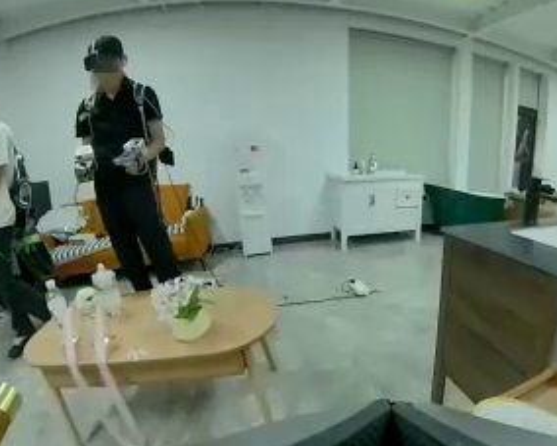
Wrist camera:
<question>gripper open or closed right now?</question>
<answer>Can't tell, the gripper's jaws aren't clearly visible in this view.</answer>
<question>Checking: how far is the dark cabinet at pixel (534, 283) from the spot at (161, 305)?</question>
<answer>101 centimetres</answer>
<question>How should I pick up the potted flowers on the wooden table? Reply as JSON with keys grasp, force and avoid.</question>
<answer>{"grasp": "sides of the pot", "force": "gentle", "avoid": "squeezing the petals or leaves, or tipping the pot"}</answer>
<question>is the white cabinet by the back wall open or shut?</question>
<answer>shut</answer>
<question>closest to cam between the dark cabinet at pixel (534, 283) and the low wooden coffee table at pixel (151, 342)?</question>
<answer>the dark cabinet</answer>
